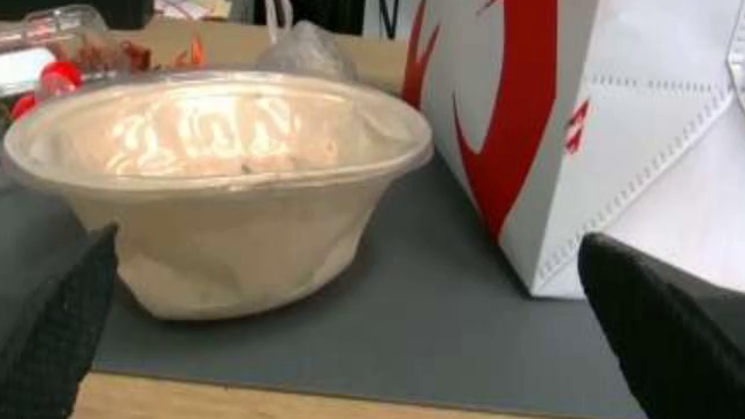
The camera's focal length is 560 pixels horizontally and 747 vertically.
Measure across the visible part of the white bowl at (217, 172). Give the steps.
Real size ≈ 13.5 cm
Opposite edges: (217, 70), (217, 317)
Apparent size = 317 - 70 = 247 px
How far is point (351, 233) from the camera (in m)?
0.282
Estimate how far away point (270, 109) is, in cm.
35.6
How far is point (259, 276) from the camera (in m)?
0.264
